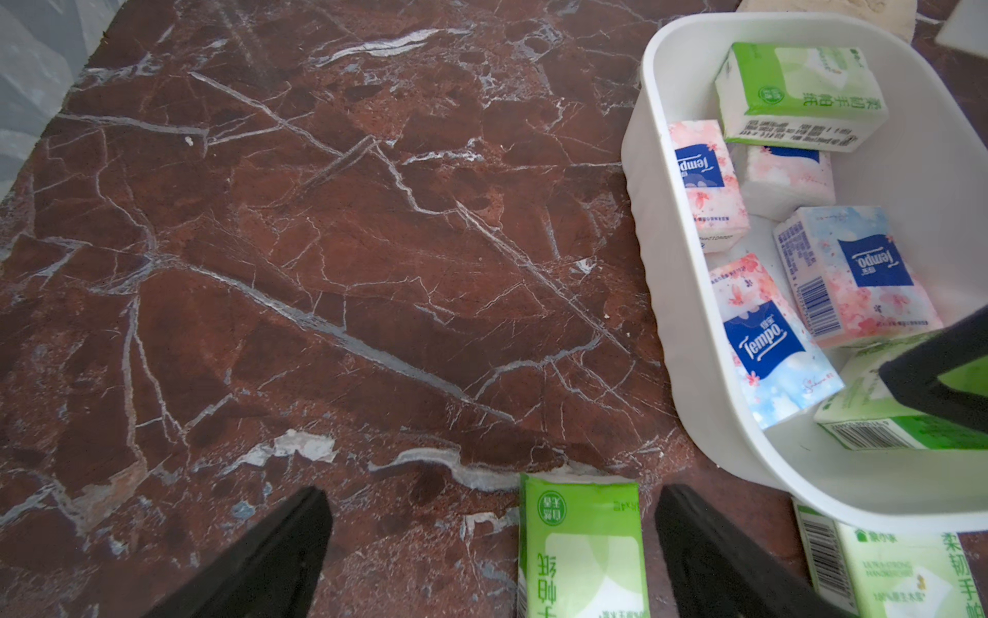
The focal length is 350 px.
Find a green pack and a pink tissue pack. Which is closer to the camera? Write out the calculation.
Green pack: at (862, 415), depth ≈ 16.3 cm
Pink tissue pack: at (708, 174), depth ≈ 20.1 cm
Comparison: 16.3 < 20.1
Closer: green pack
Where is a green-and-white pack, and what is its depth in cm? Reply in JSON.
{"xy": [581, 556], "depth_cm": 14.0}
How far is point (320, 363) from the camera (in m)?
0.192
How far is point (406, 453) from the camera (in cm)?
17.8
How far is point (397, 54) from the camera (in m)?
0.271
